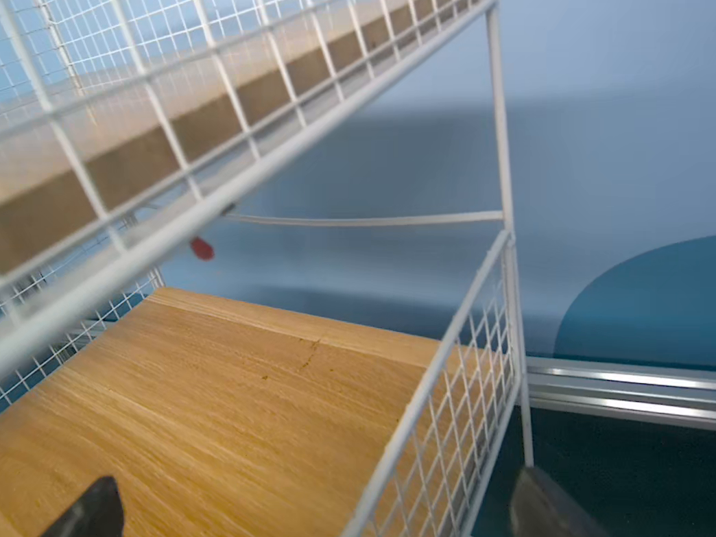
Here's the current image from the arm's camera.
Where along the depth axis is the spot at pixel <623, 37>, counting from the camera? 12.3 in
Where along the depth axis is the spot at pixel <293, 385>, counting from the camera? 10.0 in
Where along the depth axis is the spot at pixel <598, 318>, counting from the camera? 17.2 in
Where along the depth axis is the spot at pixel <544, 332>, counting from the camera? 18.3 in
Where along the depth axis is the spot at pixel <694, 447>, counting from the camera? 17.6 in
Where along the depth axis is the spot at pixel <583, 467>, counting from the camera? 17.9 in
